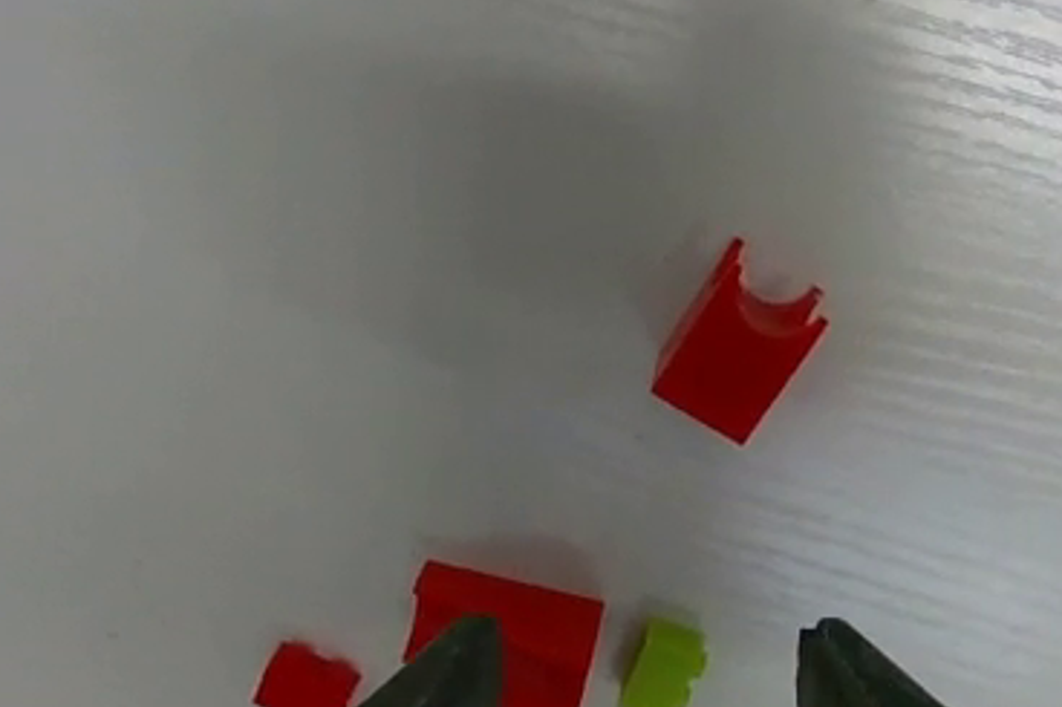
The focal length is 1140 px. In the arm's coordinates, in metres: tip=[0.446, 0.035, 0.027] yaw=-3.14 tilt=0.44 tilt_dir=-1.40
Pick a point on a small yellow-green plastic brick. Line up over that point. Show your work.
Small yellow-green plastic brick: pixel (668, 659)
Where the gripper would land: (667, 496)
Gap right in the image ≈ 0.000 m
Gap up in the image ≈ -0.029 m
Image right, in the arm's axes = (cos(yaw), sin(yaw)) = (cos(-3.14), sin(-3.14)) = (-1.000, -0.002)
Image up, in the arm's axes = (-sin(yaw), cos(yaw)) = (0.002, -1.000)
Move = gap right × image right + gap up × image up = 0.000 × (-1.000, -0.002) + (-0.029) × (0.002, -1.000) = (0.000, 0.029) m
Target = tip + move = (0.446, 0.035) + (0.000, 0.029) = (0.446, 0.064) m
Length of the move = √(0.000² + 0.029²) = 0.029 m
Lined up to begin with (within 0.02 m)? 0.029 ≥ 0.02, so no
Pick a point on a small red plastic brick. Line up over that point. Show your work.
Small red plastic brick: pixel (740, 341)
Where the gripper would land: (667, 496)
Gap right in the image ≈ 0.011 m
Gap up in the image ≈ 0.031 m
Image right, in the arm's axes = (cos(yaw), sin(yaw)) = (cos(-3.14), sin(-3.14)) = (-1.000, -0.002)
Image up, in the arm's axes = (-sin(yaw), cos(yaw)) = (0.002, -1.000)
Move = gap right × image right + gap up × image up = 0.011 × (-1.000, -0.002) + 0.031 × (0.002, -1.000) = (-0.011, -0.031) m
Target = tip + move = (0.446, 0.035) + (-0.011, -0.031) = (0.435, 0.004) m
Length of the move = √((-0.011)² + (-0.031)²) = 0.033 m
Lined up to begin with (within 0.02 m)? 0.033 ≥ 0.02, so no
